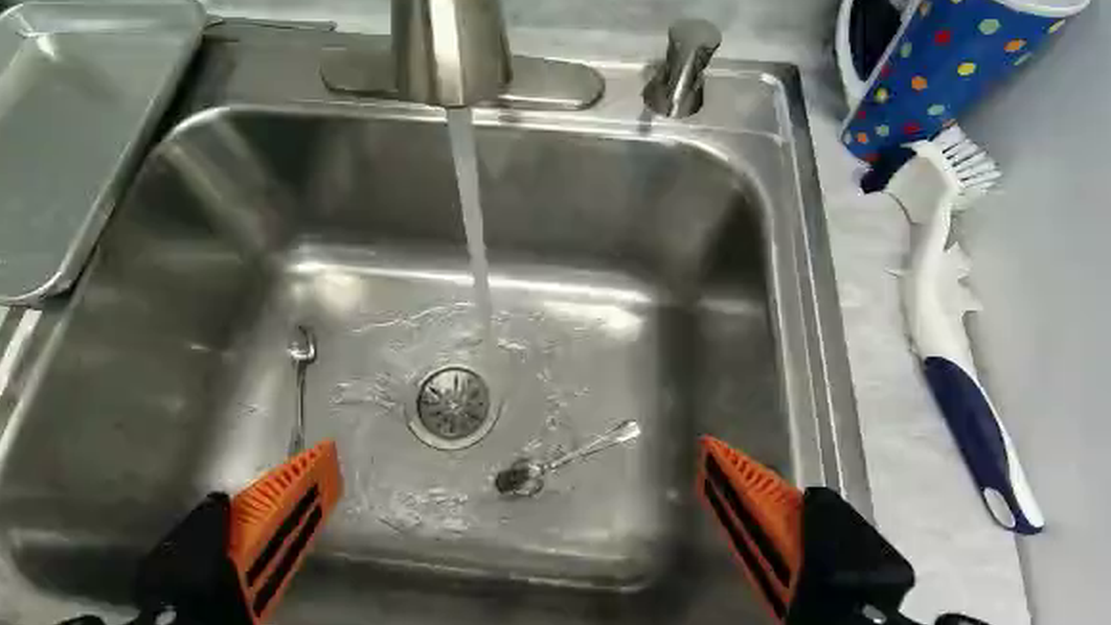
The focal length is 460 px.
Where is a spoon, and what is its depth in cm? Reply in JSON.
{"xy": [525, 474], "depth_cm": 50.5}
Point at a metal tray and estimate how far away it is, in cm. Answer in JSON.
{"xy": [10, 171], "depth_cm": 39.2}
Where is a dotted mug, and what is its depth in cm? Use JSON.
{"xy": [981, 10], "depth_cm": 25.9}
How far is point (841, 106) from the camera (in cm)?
40.2
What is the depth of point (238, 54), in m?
0.438
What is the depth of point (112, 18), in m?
0.447
